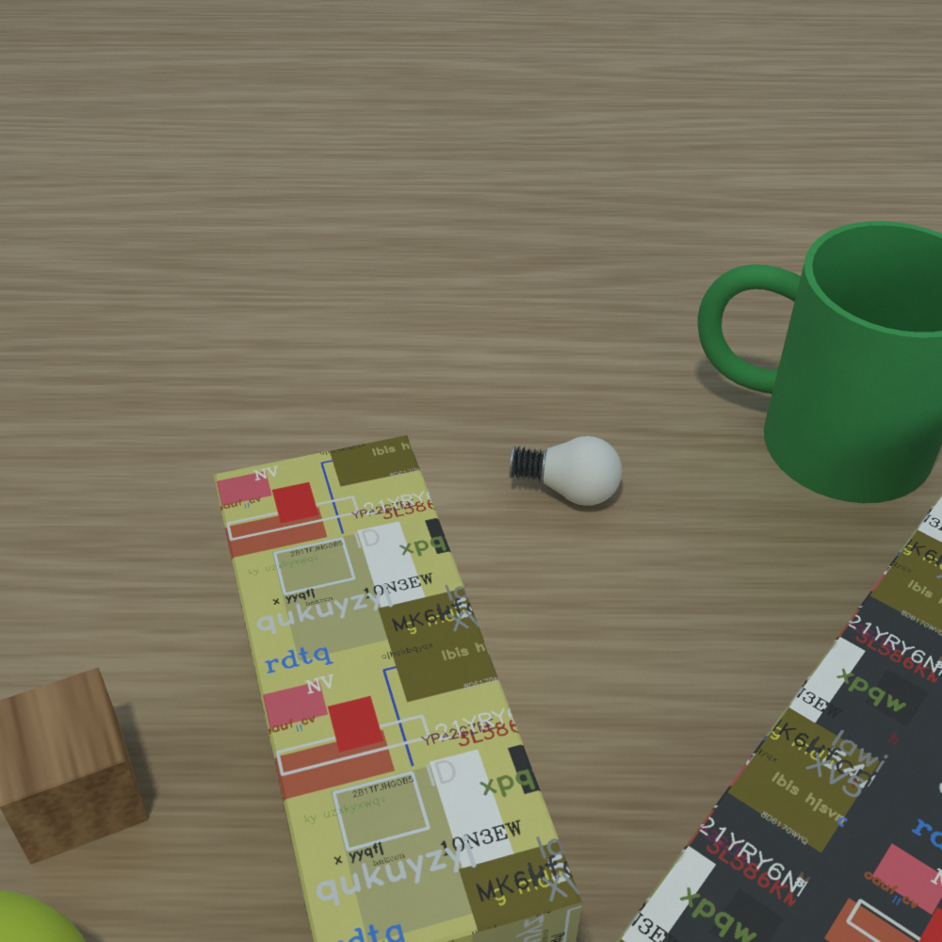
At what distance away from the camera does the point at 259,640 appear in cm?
34.8

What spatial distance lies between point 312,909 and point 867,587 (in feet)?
0.88

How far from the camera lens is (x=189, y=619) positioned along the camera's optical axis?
46.1cm

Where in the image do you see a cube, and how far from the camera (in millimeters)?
(65, 767), 376 millimeters

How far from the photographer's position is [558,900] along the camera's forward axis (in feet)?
0.97

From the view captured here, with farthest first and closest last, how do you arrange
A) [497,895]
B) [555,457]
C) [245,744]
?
1. [555,457]
2. [245,744]
3. [497,895]

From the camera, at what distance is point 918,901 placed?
1.091ft

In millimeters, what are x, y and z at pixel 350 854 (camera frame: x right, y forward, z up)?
(-29, 304, -94)

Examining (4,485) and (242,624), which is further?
(4,485)

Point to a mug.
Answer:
(846,366)

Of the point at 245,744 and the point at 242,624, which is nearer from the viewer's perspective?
the point at 245,744

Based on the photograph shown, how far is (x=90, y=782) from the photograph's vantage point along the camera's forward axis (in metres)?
0.38

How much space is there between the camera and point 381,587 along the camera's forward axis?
1.185 feet

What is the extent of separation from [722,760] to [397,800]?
0.493ft

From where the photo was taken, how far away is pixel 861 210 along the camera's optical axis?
64.6 centimetres

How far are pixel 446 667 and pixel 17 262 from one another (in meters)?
0.38

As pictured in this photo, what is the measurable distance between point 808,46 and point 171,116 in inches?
15.33

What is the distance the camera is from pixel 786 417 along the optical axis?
501 millimetres

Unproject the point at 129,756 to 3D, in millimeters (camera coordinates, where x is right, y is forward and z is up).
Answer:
(-116, 421, -97)
